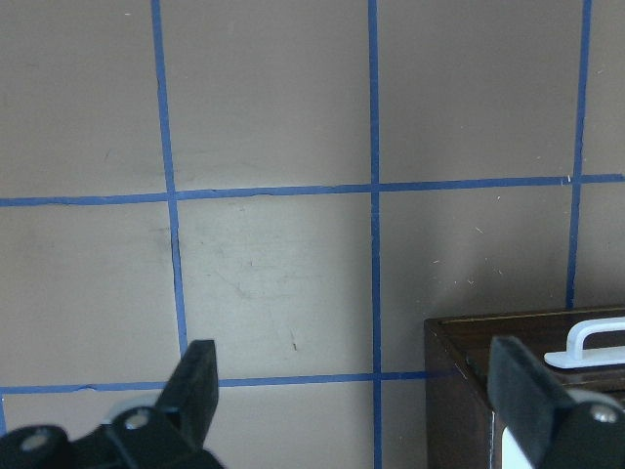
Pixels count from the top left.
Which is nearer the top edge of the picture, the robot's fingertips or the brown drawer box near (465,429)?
the robot's fingertips
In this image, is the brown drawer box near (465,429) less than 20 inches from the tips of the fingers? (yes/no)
yes
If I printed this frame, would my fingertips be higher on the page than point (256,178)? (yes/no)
no
